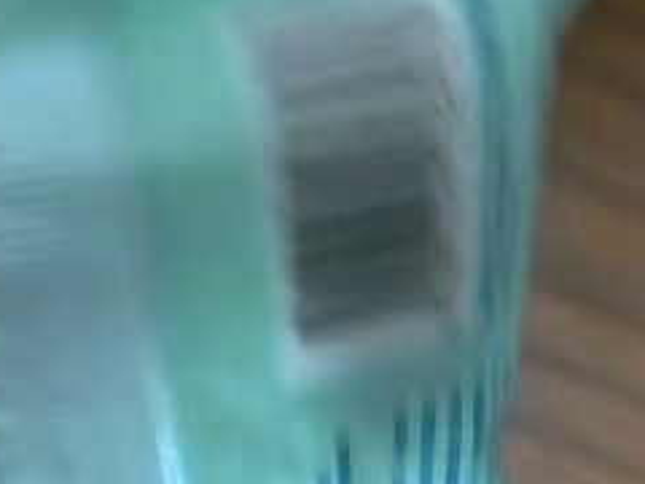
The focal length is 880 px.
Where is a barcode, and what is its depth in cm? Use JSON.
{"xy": [356, 52], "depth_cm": 8.1}
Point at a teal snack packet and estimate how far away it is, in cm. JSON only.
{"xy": [68, 184], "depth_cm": 8.0}
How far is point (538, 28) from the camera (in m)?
0.086
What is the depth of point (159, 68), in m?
0.079
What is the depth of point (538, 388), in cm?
10.7
